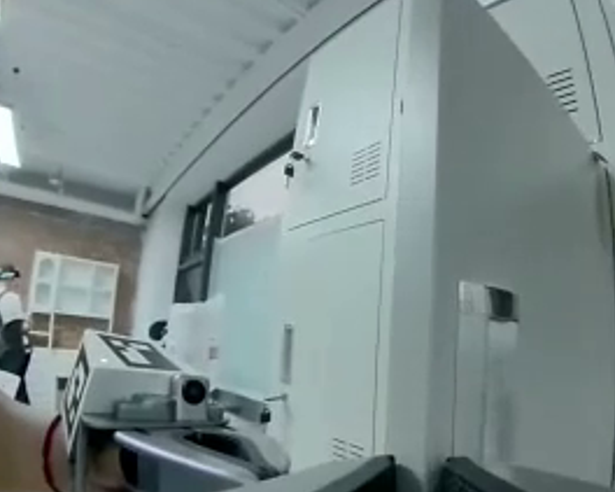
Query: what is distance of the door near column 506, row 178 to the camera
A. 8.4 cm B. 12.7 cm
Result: B
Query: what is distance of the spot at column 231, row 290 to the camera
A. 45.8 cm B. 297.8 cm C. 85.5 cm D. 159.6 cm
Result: B
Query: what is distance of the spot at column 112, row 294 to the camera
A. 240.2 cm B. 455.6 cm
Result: B
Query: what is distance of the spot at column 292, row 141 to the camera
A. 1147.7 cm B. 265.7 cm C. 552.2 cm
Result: B
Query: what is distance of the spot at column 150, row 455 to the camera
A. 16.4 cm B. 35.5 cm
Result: A
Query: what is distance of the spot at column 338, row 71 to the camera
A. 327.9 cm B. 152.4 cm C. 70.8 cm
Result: C
